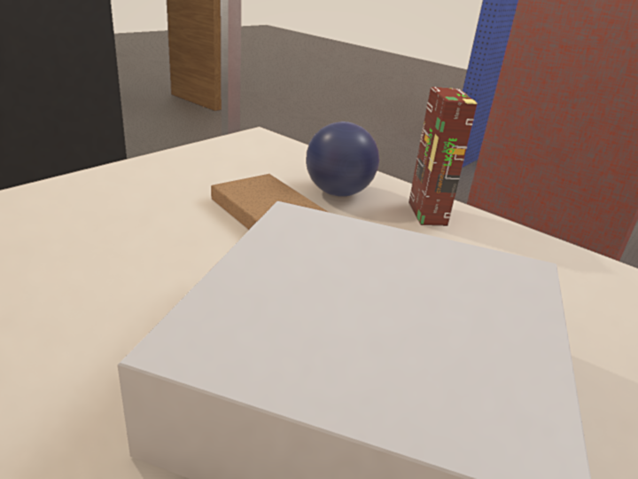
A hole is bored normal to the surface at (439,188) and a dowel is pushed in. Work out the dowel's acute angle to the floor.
0°

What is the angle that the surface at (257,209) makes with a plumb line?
90°

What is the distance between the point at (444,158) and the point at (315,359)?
25.4 cm

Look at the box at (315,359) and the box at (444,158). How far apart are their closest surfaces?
12.0 cm

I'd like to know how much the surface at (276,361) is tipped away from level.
0°

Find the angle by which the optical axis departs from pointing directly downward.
60°

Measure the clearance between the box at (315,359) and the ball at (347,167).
11.6 cm

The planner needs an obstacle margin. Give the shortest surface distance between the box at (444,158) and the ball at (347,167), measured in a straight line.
3.2 cm

